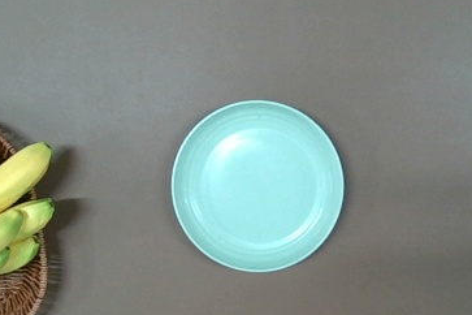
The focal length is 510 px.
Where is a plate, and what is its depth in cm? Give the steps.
Position in the image: (258, 171)
Edge pixels: (172, 186), (343, 186)
Size in pixels = 343 - 172 = 171 px
True size ≈ 19.8 cm
Depth = focal length · true size / size in pixels = 510 · 19.8 / 171 = 59.1 cm
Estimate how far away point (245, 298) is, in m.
0.633
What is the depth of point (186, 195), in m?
0.596
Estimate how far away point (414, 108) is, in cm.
58.1
